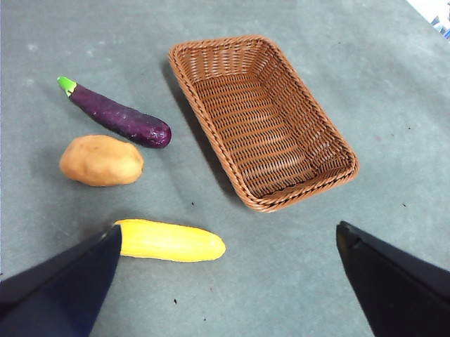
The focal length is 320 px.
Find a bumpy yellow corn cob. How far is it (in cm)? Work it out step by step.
Location: (145, 238)
Opposite edges: (168, 259), (171, 224)
Size in pixels = √((171 - 168)² + (259 - 224)²) = 35 px
Real size ≈ 3.9 cm
Depth = focal length · real size / size in pixels = 320 · 3.9 / 35 = 35.7 cm
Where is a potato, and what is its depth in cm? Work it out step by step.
Location: (95, 159)
Opposite edges: (65, 149), (139, 174)
Size in pixels = √((139 - 65)² + (174 - 149)²) = 78 px
Real size ≈ 8.8 cm
Depth = focal length · real size / size in pixels = 320 · 8.8 / 78 = 36.1 cm
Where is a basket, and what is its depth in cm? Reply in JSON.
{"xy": [282, 152], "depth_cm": 50.2}
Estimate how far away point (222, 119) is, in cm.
50.6
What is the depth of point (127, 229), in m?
0.345
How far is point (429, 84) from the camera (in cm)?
72.2
